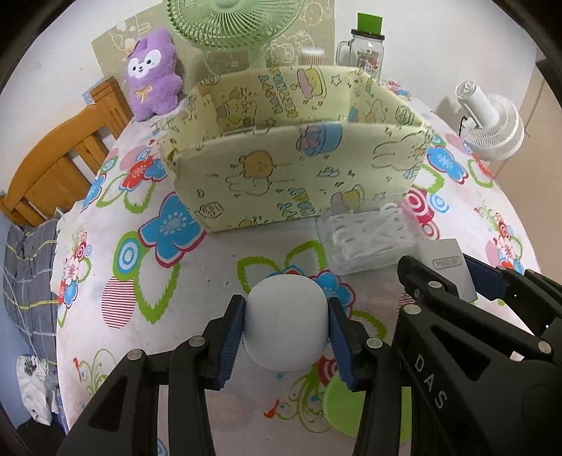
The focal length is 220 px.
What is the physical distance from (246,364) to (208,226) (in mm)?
119

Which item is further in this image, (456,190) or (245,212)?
(456,190)

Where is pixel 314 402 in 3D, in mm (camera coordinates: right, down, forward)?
(22, 114, 125)

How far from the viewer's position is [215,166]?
0.12 m

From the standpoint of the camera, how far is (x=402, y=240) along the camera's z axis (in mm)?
166

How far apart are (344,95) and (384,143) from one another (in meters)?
0.15

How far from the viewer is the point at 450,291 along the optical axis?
7.7 centimetres

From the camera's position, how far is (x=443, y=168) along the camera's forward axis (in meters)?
0.23

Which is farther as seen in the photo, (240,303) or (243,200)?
(243,200)

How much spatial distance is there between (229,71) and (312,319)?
0.56 meters

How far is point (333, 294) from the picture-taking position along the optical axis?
16.3cm

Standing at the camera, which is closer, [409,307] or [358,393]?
[409,307]

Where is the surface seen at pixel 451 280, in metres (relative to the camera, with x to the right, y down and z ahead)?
(0.099, 0.021, 0.098)

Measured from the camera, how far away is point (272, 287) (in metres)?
0.12

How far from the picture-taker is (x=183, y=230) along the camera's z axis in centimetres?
20.0

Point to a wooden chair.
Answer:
[59,164]

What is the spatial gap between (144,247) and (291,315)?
17.9 cm

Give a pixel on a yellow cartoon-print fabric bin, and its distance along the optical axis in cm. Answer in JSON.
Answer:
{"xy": [294, 172], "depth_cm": 13.5}

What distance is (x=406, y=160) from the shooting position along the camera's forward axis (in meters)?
0.14

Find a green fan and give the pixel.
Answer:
(231, 25)
